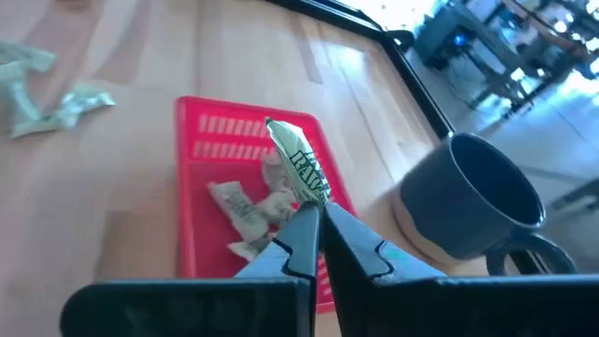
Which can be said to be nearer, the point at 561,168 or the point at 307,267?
the point at 307,267

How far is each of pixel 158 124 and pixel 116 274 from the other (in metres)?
0.129

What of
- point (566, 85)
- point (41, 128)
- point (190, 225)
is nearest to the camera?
point (190, 225)

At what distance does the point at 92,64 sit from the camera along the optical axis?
0.879 feet

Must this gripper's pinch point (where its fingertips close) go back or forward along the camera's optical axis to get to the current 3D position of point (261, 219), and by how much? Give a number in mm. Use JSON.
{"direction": "forward", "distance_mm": 118}

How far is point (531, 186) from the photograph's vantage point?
28.1cm

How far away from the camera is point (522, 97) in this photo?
311.0 centimetres

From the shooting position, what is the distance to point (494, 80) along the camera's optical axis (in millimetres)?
2921

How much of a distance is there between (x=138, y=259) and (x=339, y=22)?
20.67 inches

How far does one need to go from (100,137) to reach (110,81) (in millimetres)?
65

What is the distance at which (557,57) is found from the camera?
287.0 centimetres

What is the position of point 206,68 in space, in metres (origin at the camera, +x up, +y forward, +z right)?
(0.106, 0.330, -0.099)

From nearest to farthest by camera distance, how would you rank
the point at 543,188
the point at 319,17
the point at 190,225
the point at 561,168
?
1. the point at 190,225
2. the point at 319,17
3. the point at 543,188
4. the point at 561,168

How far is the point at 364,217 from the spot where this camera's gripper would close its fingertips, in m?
0.190

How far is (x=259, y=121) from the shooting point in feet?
0.789

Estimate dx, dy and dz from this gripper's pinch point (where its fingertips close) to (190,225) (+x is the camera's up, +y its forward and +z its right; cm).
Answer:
(-1.2, 4.8, -6.6)

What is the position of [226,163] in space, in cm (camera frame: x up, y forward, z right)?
(0.3, 25.4, -5.9)

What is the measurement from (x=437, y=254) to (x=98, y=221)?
0.271m

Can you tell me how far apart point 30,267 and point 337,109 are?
322 millimetres

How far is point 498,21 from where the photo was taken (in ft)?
10.504

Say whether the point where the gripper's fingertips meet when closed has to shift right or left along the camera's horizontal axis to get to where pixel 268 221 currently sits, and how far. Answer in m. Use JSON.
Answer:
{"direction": "left", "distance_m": 0.033}

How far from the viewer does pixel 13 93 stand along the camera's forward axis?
0.202m

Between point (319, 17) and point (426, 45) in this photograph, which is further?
point (426, 45)

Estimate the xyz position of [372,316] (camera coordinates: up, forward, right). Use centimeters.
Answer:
(-3.1, 6.2, 1.5)

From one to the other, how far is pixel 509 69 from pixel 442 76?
0.582 metres

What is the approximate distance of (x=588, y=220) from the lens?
7.867 feet

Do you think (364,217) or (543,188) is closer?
(364,217)
